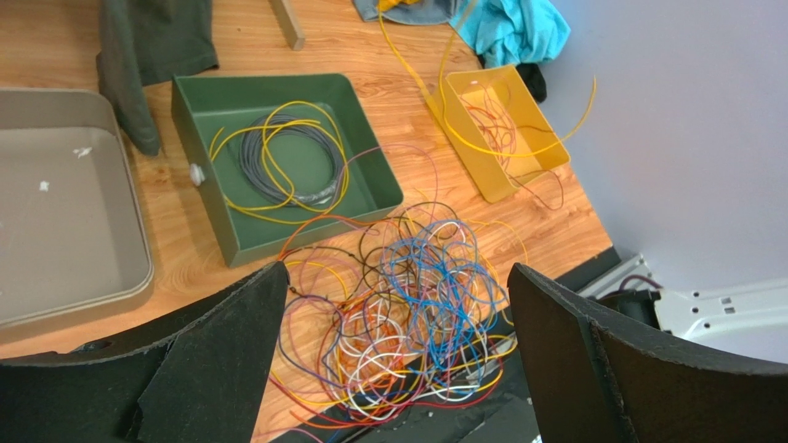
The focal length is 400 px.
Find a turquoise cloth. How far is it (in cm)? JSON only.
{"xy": [515, 29], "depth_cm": 73.1}
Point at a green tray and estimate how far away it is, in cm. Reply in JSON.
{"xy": [217, 102], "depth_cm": 43.8}
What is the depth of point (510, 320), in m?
0.55
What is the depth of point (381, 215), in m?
0.46
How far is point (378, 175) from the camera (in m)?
0.49
